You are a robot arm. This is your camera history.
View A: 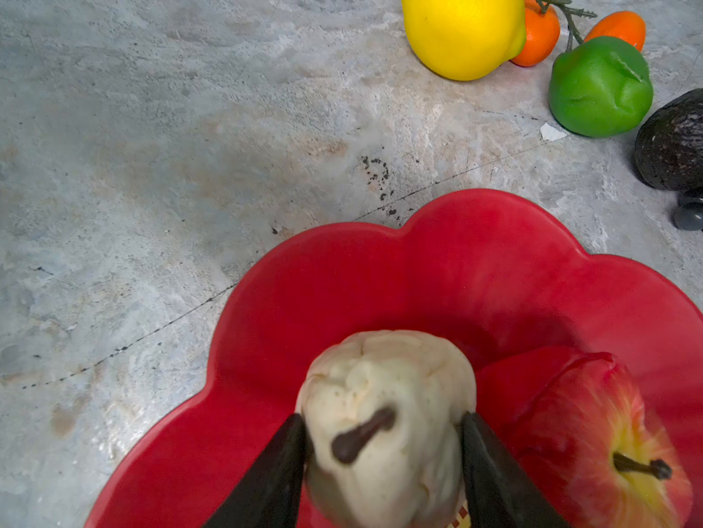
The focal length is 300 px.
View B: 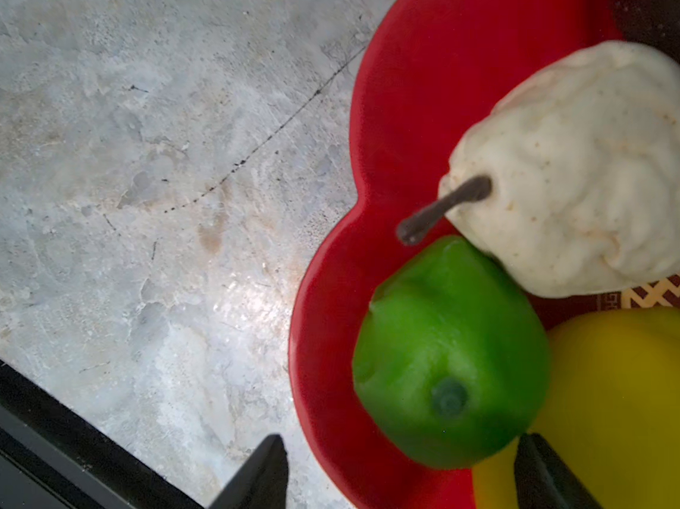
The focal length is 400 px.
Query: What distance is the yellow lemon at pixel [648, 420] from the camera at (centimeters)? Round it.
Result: Depth: 9cm.
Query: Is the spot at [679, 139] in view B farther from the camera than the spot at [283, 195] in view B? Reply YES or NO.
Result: NO.
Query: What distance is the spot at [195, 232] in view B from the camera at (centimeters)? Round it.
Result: Approximately 18cm.
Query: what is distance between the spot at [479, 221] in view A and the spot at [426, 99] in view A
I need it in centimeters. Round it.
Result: Around 12cm, point to point.
